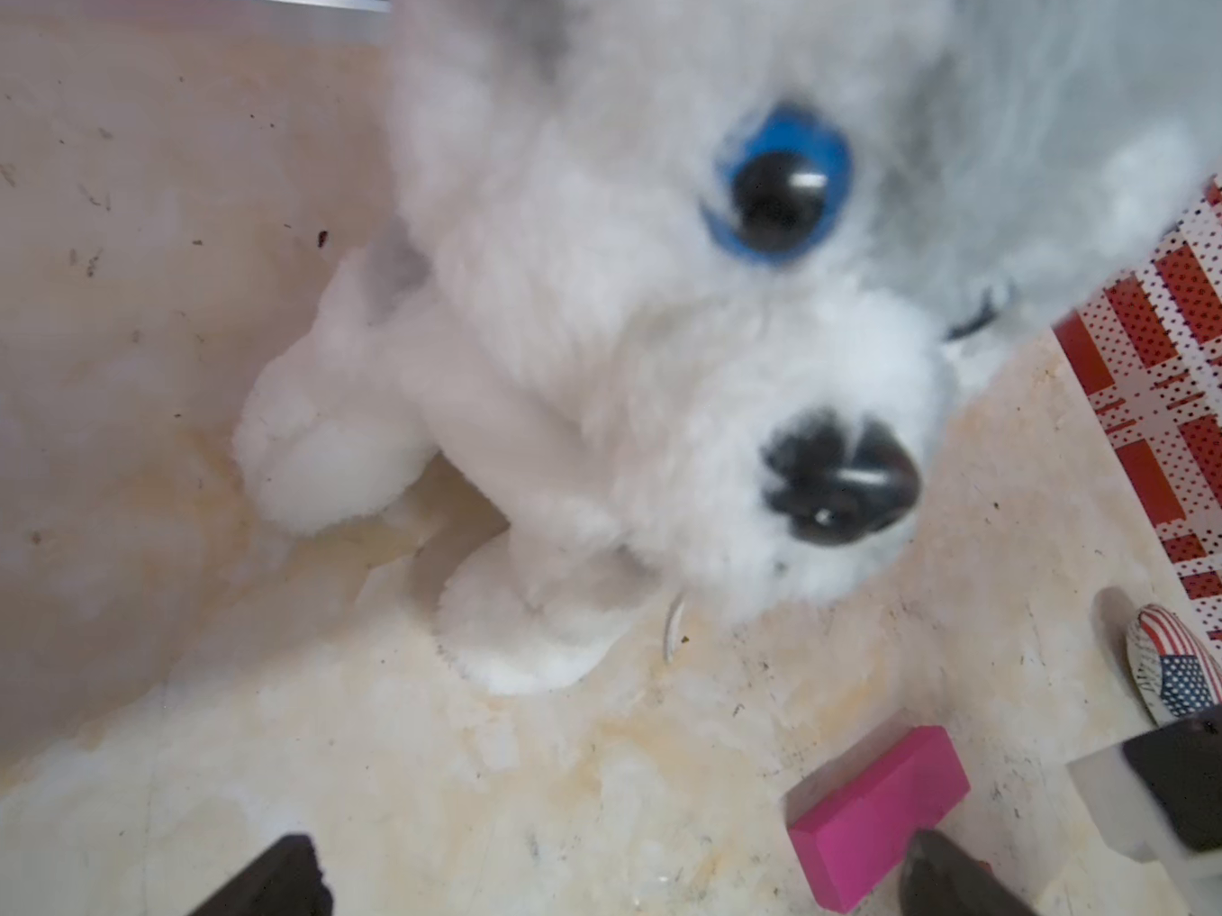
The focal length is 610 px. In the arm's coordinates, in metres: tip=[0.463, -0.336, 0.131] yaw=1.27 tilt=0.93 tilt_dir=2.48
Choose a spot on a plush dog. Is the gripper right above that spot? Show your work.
Plush dog: pixel (666, 315)
Spot straight below the gripper: (450, 822)
Gap right in the image ≈ -0.014 m, after correcting for the viewing angle (in raw pixels, the point is right of the landing spot)
Gap up in the image ≈ 0.059 m
Image right, in the arm's axes = (cos(yaw), sin(yaw)) = (cos(1.27), sin(1.27)) = (0.296, 0.955)
Image up, in the arm's axes = (-sin(yaw), cos(yaw)) = (-0.955, 0.296)
Move = gap right × image right + gap up × image up = -0.014 × (0.296, 0.955) + 0.059 × (-0.955, 0.296) = (-0.060, 0.004) m
Goal = tip + move = (0.463, -0.336) + (-0.060, 0.004) = (0.403, -0.332) m
Length of the move = √((-0.060)² + 0.004²) = 0.060 m
Lined up (within 0.02 m)? 0.060 ≥ 0.02, so no
